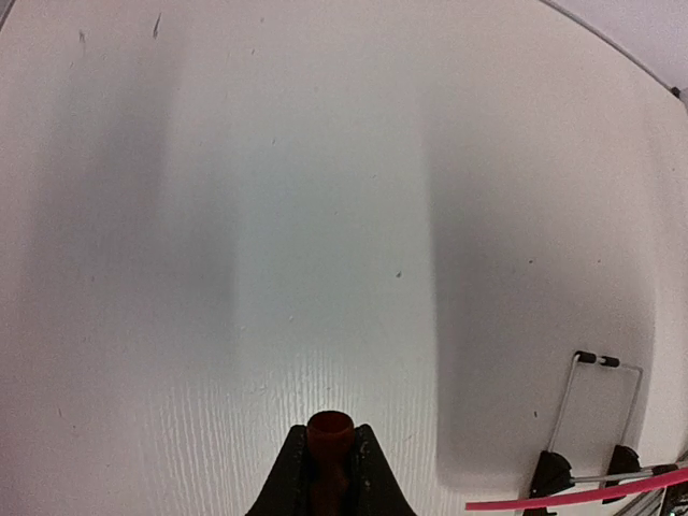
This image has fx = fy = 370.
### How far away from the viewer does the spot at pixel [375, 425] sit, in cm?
23.3 centimetres.

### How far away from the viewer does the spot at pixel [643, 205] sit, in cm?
36.7 centimetres.

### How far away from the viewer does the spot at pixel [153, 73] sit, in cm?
22.2 centimetres.

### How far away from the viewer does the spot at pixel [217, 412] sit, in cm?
20.7 centimetres.

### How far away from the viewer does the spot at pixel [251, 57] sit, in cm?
24.4 centimetres.

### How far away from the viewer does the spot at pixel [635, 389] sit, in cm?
32.5 centimetres.

